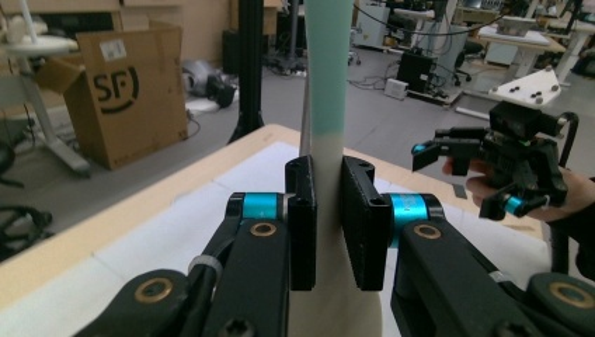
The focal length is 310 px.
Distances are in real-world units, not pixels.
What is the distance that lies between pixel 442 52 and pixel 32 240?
3456 mm

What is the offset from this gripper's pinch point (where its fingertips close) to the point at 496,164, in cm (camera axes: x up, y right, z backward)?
(1.2, 21.5, -22.9)

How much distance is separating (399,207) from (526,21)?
3.247 meters

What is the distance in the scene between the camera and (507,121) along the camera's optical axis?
32.4 centimetres

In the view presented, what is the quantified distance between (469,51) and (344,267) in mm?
4487

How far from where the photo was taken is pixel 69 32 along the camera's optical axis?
210.1cm

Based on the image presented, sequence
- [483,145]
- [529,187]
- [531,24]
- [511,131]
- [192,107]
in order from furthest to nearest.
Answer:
1. [531,24]
2. [192,107]
3. [483,145]
4. [511,131]
5. [529,187]

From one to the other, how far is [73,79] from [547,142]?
1.635 meters

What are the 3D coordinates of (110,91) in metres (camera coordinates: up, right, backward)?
(0.365, -0.891, -1.437)

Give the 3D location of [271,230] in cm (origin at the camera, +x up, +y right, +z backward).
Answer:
(-1.4, -0.6, -6.8)

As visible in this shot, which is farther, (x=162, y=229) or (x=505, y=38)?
(x=505, y=38)

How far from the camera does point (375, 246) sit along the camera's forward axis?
2.96 inches

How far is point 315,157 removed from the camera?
91mm

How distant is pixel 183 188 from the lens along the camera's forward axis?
492 mm

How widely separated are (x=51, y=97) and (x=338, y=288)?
2.709m

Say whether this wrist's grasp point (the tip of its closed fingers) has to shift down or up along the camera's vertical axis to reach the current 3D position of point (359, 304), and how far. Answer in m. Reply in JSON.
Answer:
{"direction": "down", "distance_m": 0.037}

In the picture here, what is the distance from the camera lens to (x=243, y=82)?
1.400 m

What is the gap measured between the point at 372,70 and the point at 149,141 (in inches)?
119.93

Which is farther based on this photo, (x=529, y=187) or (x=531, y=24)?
(x=531, y=24)

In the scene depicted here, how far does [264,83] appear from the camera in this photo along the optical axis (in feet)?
10.362

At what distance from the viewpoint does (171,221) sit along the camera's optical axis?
42.6cm

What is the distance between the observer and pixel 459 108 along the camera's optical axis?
291.3 centimetres

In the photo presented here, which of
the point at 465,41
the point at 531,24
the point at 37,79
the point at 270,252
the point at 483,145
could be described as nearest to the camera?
the point at 270,252

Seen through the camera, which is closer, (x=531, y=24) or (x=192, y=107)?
(x=192, y=107)

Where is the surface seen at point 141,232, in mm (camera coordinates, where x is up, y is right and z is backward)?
(-85, -208, -404)

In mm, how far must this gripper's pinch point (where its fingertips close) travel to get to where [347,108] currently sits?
2674

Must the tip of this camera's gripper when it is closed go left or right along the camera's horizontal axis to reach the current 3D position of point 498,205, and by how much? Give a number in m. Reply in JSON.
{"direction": "right", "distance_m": 0.195}
